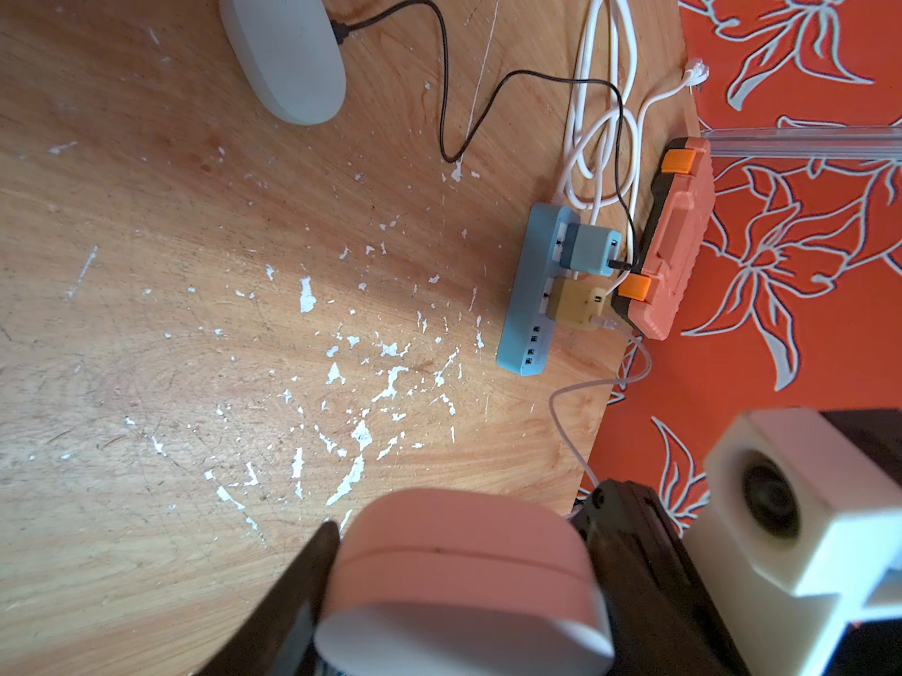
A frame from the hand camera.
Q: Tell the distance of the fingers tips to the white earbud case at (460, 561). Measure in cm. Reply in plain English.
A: About 3cm from the white earbud case at (460, 561).
